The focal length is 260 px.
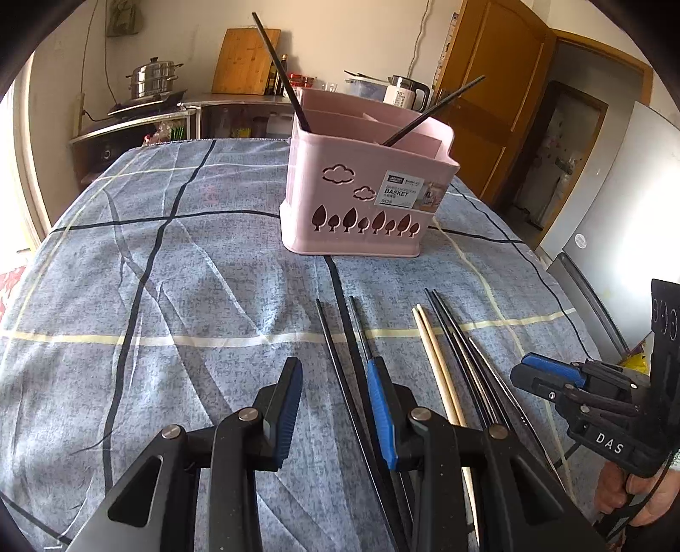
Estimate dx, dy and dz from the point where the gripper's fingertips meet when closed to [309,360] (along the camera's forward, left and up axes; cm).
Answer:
(3.4, 1.8, -0.6)

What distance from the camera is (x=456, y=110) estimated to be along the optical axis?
1.07 metres

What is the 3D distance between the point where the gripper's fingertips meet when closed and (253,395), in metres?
0.05

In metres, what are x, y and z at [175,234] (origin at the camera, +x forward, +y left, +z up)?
(0.214, 0.157, 0.061)

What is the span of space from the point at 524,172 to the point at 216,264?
11.833 ft

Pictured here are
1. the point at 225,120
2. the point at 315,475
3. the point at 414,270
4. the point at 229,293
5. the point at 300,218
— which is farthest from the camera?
the point at 225,120

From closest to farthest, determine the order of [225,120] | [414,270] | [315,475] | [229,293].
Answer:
[315,475], [229,293], [414,270], [225,120]

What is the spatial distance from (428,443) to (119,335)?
19.6cm

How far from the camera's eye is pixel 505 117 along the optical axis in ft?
3.60

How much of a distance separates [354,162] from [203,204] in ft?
0.59

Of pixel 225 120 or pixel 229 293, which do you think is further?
pixel 225 120

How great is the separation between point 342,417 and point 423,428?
0.09 m

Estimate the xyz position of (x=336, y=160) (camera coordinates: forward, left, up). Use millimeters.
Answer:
(178, 0, 103)

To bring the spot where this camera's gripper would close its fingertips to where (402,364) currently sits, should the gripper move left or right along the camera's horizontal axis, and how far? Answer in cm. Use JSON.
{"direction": "right", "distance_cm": 4.6}

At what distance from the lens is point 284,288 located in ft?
0.65

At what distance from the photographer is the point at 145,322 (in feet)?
0.49

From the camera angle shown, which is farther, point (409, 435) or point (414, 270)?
point (414, 270)

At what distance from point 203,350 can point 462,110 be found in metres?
1.64

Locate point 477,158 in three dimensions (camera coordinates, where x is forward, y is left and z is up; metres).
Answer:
(1.338, -0.906, 0.896)

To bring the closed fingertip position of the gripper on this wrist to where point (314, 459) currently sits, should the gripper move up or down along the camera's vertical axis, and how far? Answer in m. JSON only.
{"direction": "down", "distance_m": 0.055}

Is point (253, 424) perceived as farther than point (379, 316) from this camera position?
No

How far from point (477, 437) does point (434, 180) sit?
0.686 ft

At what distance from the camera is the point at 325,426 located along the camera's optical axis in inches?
5.43

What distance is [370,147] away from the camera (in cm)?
17.3

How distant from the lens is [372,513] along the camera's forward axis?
10.6cm

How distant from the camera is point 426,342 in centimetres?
19.2

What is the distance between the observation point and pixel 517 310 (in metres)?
0.25
